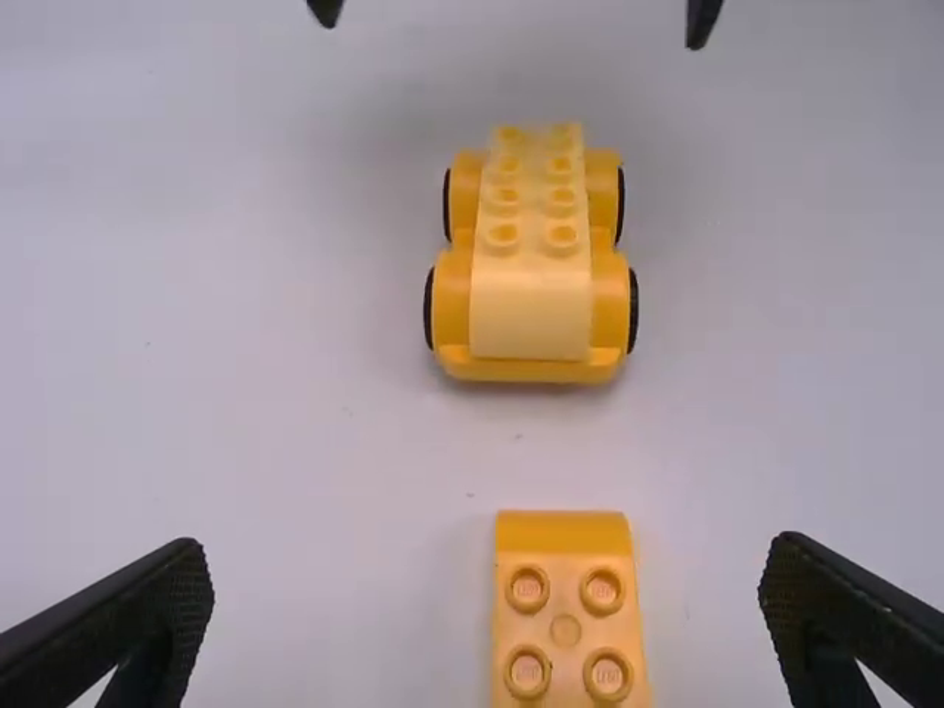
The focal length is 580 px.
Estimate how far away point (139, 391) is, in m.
0.184
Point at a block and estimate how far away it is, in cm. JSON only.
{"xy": [568, 611], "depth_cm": 12.1}
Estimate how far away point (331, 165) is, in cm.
24.5
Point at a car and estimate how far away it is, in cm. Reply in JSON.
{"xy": [531, 282], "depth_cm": 15.0}
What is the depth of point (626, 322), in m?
0.157
